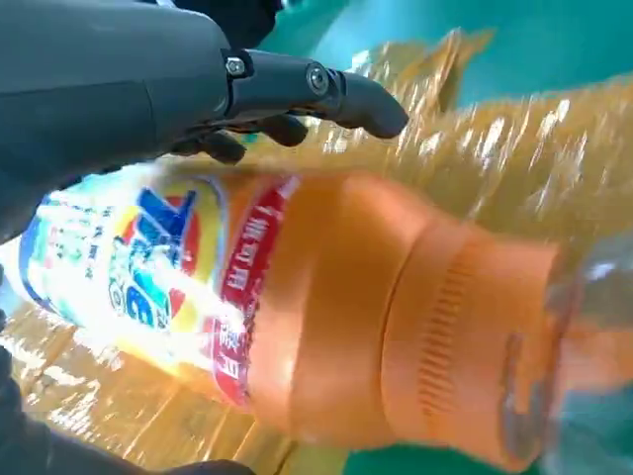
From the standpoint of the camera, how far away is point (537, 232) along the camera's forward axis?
0.493ft

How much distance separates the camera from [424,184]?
0.20m

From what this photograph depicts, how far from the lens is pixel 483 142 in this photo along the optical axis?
19.4 centimetres

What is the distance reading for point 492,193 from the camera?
6.83 inches

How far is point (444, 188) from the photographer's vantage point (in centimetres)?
19.0

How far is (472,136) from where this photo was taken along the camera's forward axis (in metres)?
0.20
